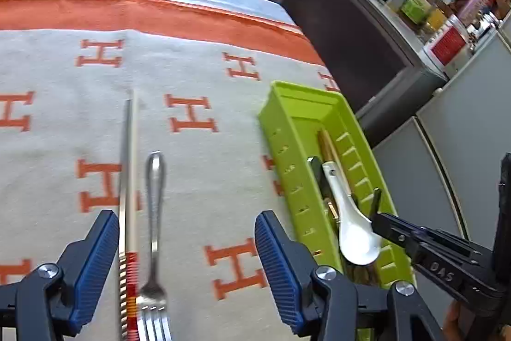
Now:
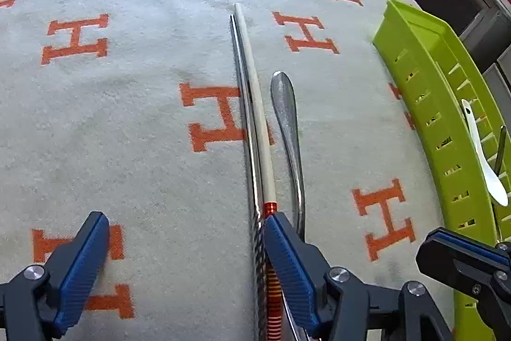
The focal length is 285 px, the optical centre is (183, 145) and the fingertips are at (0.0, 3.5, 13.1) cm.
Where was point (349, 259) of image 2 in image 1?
[196, 298]
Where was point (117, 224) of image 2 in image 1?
[27, 259]
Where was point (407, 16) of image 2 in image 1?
[295, 94]
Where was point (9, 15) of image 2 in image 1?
out of view
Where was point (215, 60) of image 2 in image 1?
[107, 140]
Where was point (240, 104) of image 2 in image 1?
[119, 178]
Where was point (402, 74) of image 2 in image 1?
[275, 148]
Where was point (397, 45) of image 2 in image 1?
[275, 123]
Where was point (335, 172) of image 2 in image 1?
[191, 232]
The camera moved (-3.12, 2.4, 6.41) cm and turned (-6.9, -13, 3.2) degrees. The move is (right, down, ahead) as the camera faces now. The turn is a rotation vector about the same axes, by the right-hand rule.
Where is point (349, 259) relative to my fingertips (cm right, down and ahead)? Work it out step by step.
In image 1: (196, 298)
Lens distortion: too large to triangulate
Depth by eye ≈ 12.5 cm
Right of the camera ≈ 8.9 cm
Down from the camera ≈ 6.1 cm
Offset = (right, down, depth) − fingertips = (8.9, 6.1, 12.5) − (0.0, 3.5, 13.1) = (8.9, 2.6, -0.6) cm
Between the fingers? no
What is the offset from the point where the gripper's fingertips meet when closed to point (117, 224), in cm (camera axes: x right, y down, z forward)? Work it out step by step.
In image 1: (27, 259)
Lens distortion: too large to triangulate
Depth by eye ≈ 12.7 cm
Right of the camera ≈ -3.1 cm
Down from the camera ≈ 3.7 cm
Offset = (right, down, depth) − fingertips = (-3.1, 3.7, 12.7) − (0.0, 3.5, 13.1) = (-3.1, 0.2, -0.4) cm
Between the fingers? maybe
